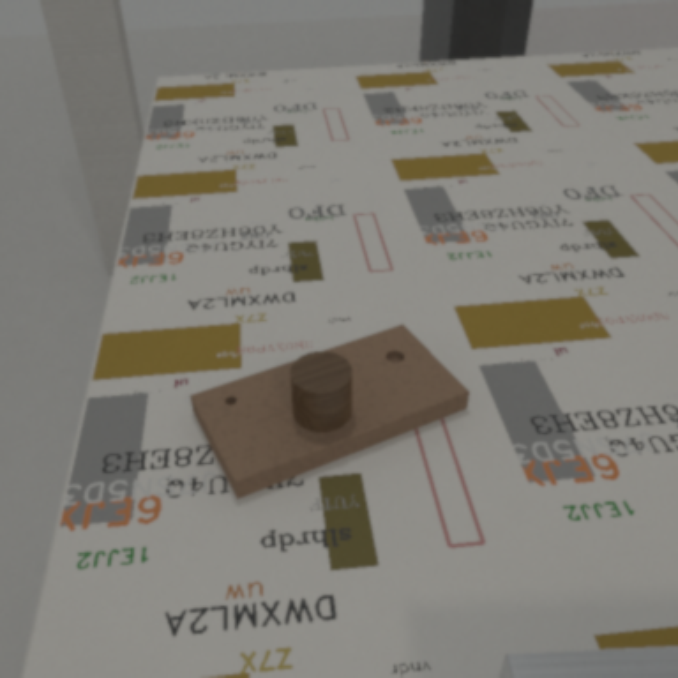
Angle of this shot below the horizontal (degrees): 39
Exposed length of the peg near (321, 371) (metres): 0.025
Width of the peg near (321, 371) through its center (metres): 0.028
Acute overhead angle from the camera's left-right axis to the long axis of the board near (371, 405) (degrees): 28
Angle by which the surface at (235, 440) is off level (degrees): 0
